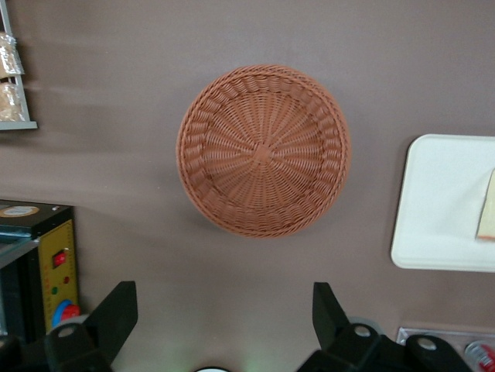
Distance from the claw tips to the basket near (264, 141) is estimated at 0.407 m.
